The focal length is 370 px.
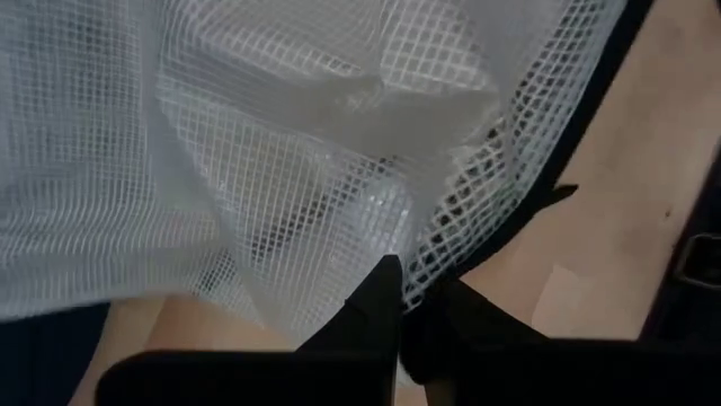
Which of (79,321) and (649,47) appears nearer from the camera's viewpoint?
(79,321)

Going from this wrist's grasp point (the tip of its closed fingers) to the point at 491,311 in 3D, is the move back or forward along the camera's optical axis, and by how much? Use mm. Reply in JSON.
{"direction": "back", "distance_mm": 42}

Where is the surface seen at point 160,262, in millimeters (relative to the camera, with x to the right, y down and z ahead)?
(-122, 34, 219)

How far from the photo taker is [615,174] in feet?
1.021

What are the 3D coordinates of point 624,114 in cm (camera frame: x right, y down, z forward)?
(22.3, -7.8, 30.9)

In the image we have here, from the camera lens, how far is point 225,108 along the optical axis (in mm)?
219

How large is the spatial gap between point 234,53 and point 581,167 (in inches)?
10.94

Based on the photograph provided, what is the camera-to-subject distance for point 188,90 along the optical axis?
8.40 inches

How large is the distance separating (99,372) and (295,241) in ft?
0.474

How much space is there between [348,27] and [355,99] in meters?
0.047

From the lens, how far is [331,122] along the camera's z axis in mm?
233

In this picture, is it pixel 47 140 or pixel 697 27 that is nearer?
pixel 47 140

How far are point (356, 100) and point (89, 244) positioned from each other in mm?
180

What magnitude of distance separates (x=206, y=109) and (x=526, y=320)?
11.24 inches

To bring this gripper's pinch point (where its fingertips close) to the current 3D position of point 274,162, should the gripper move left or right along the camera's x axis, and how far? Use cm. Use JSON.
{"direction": "left", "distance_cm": 6.5}

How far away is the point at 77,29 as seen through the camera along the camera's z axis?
7.78 inches

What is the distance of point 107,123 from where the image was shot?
8.31 inches

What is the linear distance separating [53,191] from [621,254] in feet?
1.392

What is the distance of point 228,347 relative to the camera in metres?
0.236

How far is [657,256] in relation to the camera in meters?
0.332

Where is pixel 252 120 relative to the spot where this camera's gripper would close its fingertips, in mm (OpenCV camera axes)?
(-78, -72, 114)

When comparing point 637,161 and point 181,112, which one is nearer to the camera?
point 181,112

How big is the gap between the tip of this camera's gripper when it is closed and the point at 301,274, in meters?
0.108

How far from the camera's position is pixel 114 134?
21.3cm

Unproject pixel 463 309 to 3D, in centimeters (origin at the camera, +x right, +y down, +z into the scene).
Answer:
(1.9, 1.9, 6.8)
